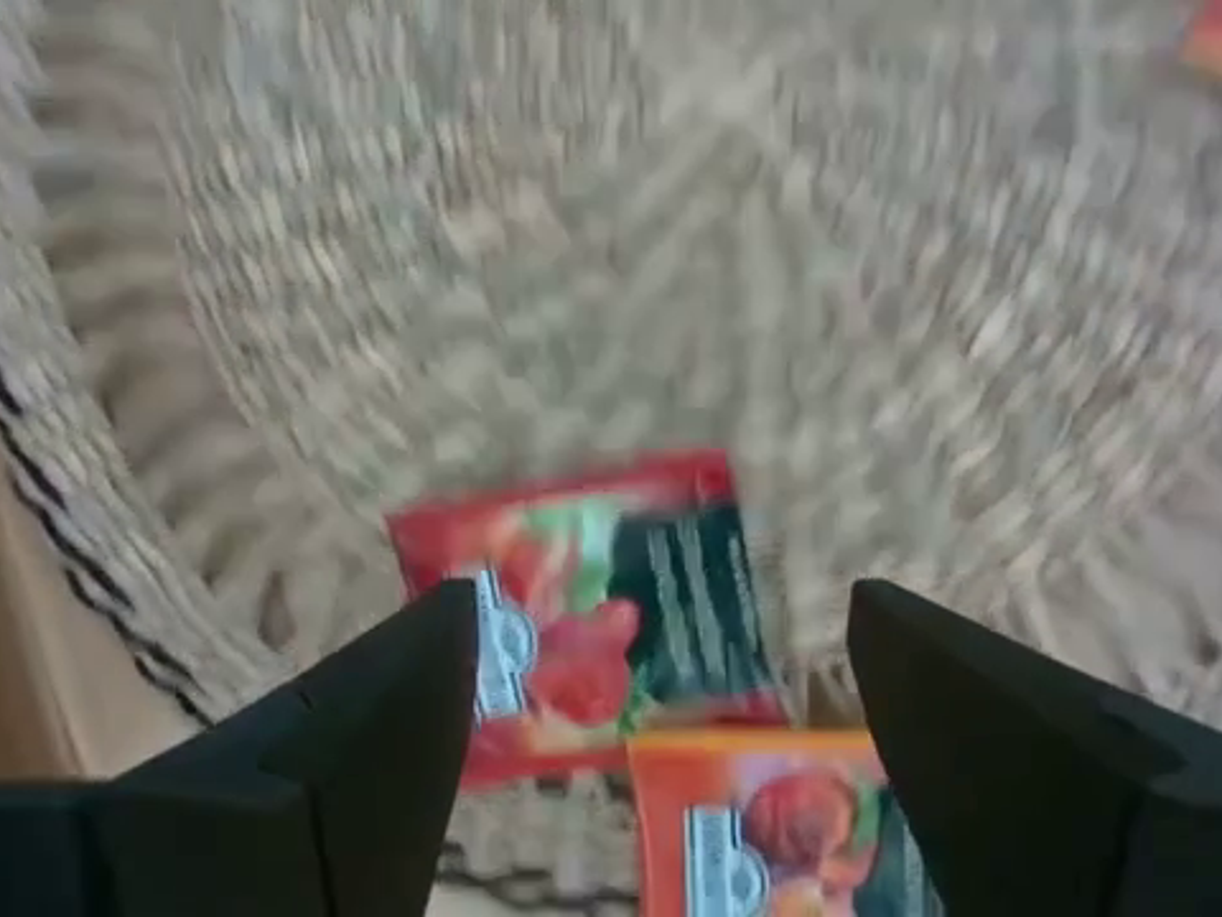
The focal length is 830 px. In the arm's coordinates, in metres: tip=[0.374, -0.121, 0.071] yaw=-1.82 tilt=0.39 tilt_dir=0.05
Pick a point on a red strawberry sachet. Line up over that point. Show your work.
Red strawberry sachet: pixel (602, 556)
Spot straight below the gripper: (673, 552)
Error right in the picture ≈ -0.016 m
Error up in the picture ≈ -0.001 m
Picture right, in the arm's axes = (cos(yaw), sin(yaw)) = (cos(-1.82), sin(-1.82)) = (-0.247, -0.969)
Picture up, in the arm's axes = (-sin(yaw), cos(yaw)) = (0.969, -0.247)
Move = error right × picture right + error up × picture up = -0.016 × (-0.247, -0.969) + (-0.001) × (0.969, -0.247) = (0.003, 0.016) m
Target = tip + move = (0.374, -0.121) + (0.003, 0.016) = (0.377, -0.105) m
Length of the move = √(0.003² + 0.016²) = 0.016 m
Lined up before moving (within 0.02 m)? 0.016 < 0.02, so yes
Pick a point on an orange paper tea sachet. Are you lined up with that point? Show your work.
Orange paper tea sachet: pixel (772, 824)
Spot straight below the gripper: (673, 552)
Error right in the picture ≈ 0.021 m
Error up in the picture ≈ -0.059 m
Picture right, in the arm's axes = (cos(yaw), sin(yaw)) = (cos(-1.82), sin(-1.82)) = (-0.247, -0.969)
Picture up, in the arm's axes = (-sin(yaw), cos(yaw)) = (0.969, -0.247)
Move = error right × picture right + error up × picture up = 0.021 × (-0.247, -0.969) + (-0.059) × (0.969, -0.247) = (-0.062, -0.006) m
Target = tip + move = (0.374, -0.121) + (-0.062, -0.006) = (0.312, -0.127) m
Length of the move = √((-0.062)² + (-0.006)²) = 0.062 m
Lined up (within 0.02 m)? 0.062 ≥ 0.02, so no
